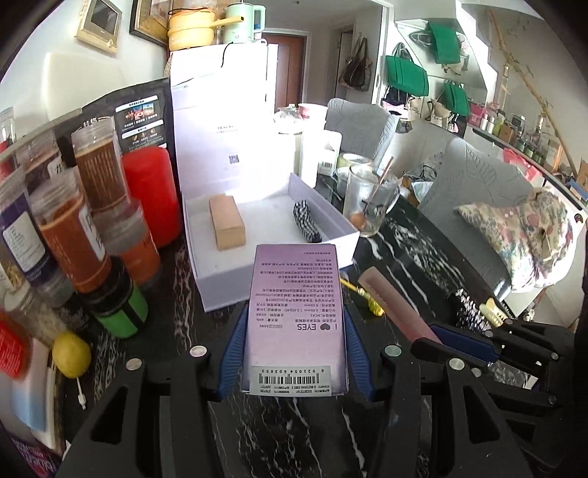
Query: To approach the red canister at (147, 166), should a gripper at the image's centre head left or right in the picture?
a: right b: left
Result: b
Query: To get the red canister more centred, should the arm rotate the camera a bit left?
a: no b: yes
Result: b
